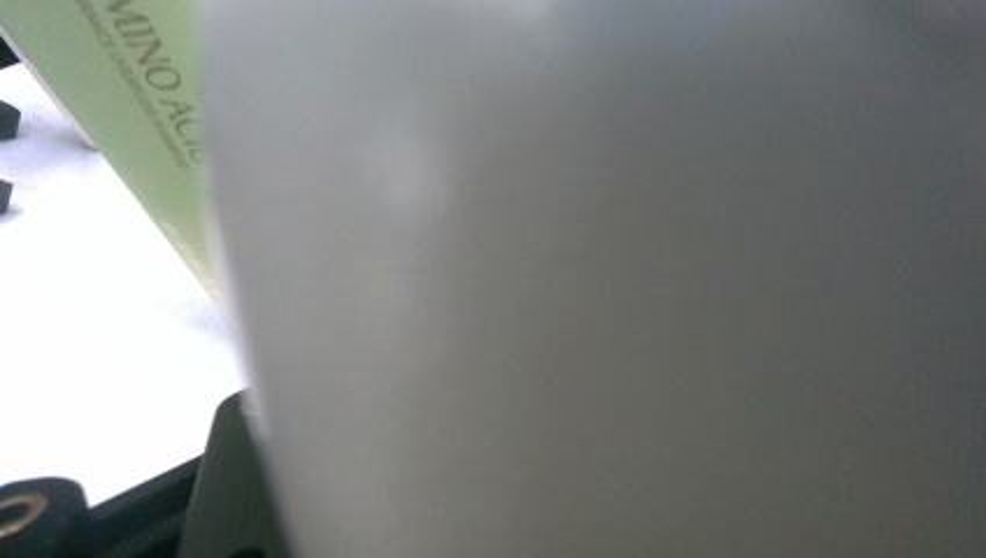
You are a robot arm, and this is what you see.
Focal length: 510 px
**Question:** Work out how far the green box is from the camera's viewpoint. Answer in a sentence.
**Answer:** The range from the camera to the green box is 13.2 centimeters.

